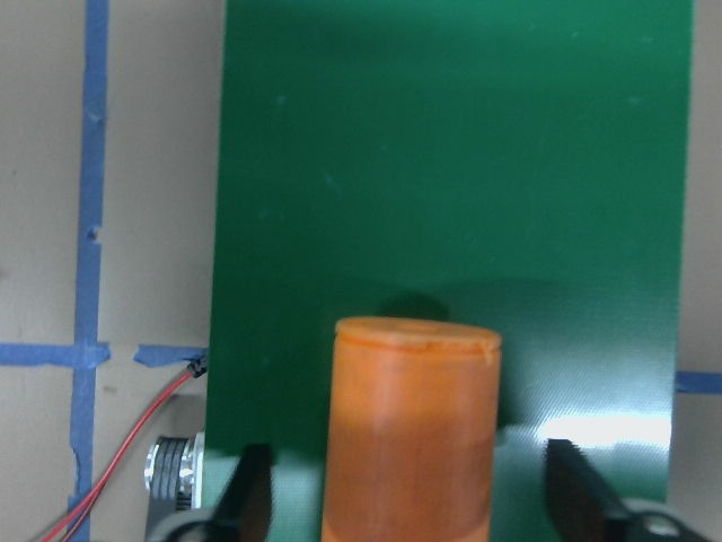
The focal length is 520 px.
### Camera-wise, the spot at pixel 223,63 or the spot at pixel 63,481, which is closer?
The spot at pixel 223,63

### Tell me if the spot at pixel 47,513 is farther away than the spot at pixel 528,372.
Yes

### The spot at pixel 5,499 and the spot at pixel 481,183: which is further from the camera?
The spot at pixel 5,499

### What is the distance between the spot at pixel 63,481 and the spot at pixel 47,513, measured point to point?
1.6cm

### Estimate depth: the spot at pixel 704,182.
24.5cm

